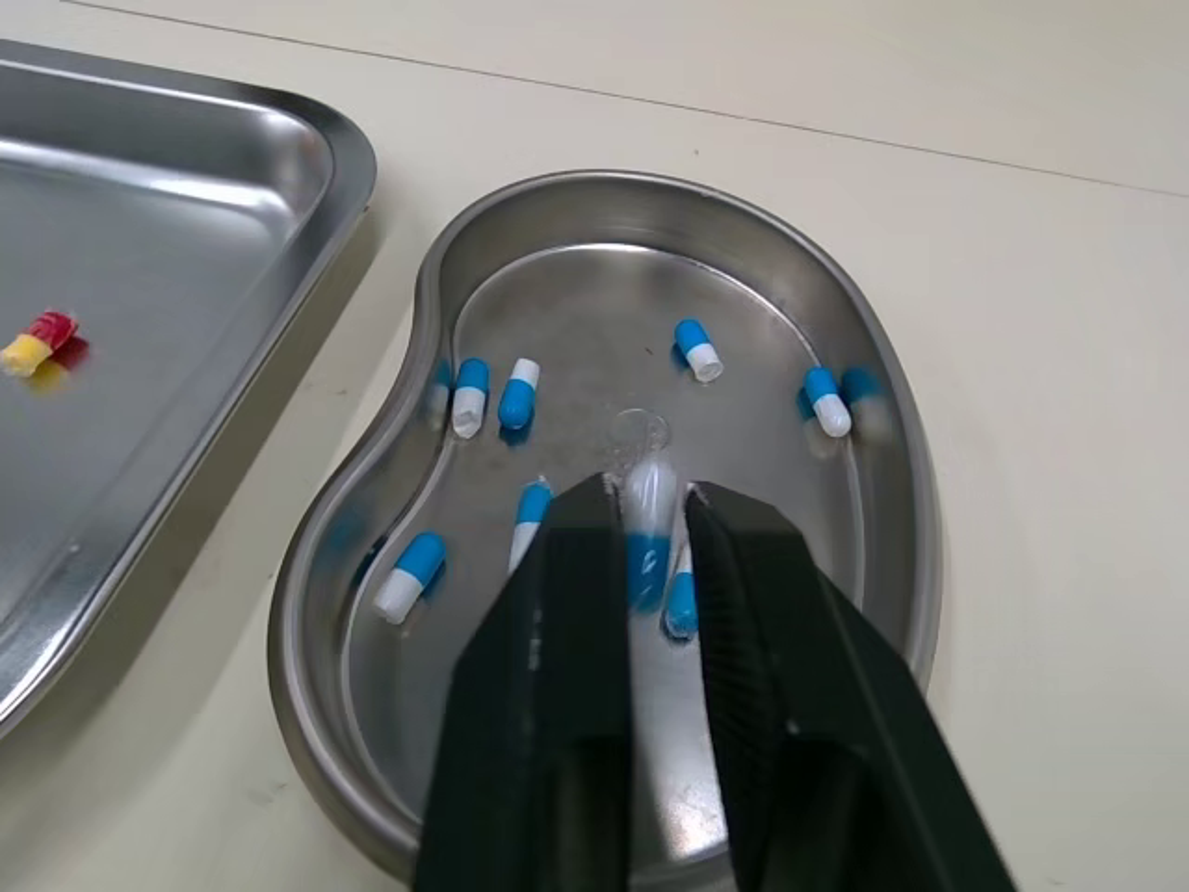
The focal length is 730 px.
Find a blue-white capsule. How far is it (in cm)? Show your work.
Position in the image: (422, 556)
Endpoints: (383, 617), (438, 535)
Size in pixels = √((438 − 383)² + (617 − 535)²) = 99 px
Actual size ≈ 1.9 cm
Distance from the camera = focal length × actual size ÷ size in pixels = 730 × 1.9 ÷ 99 = 14.0 cm
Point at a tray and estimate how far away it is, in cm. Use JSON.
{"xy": [571, 270], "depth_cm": 20.4}
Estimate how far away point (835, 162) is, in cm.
26.2
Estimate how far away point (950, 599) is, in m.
0.152
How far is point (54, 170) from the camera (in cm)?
21.9
